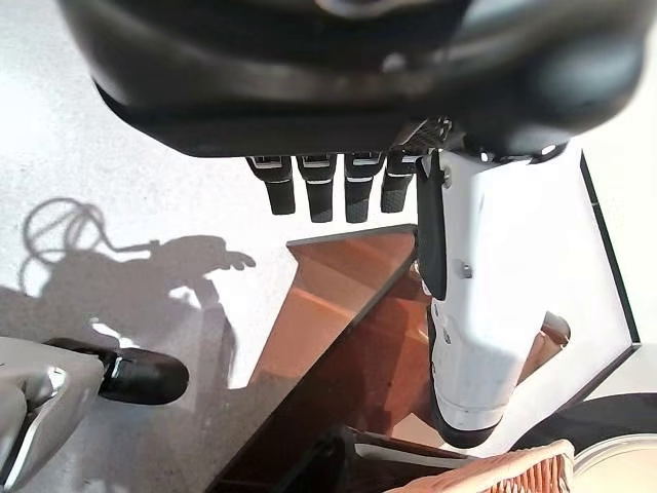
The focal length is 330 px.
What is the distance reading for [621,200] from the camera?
1.199m

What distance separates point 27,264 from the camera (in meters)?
0.389

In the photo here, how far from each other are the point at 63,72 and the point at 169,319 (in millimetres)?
369

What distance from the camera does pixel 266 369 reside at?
52.0 cm

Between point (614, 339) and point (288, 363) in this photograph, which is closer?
point (288, 363)

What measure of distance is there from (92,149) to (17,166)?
0.083m

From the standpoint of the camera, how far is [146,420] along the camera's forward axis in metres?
0.421

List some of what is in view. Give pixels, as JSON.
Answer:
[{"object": "brown box", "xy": [349, 339]}, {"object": "basket", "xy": [514, 472]}]

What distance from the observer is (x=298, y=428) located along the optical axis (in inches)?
15.52

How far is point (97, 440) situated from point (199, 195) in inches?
13.40

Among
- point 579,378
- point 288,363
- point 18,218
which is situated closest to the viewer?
point 18,218

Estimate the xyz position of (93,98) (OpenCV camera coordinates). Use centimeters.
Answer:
(-34.3, -20.3, 45.7)

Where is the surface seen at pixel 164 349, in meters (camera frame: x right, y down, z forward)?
(-0.237, 0.147, 0.448)

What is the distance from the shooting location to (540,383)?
87.5 cm

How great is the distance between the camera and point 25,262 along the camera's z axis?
1.275 ft

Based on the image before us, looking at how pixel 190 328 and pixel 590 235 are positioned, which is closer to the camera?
pixel 190 328

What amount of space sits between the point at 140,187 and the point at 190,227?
8.6cm

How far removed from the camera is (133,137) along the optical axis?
18.69 inches
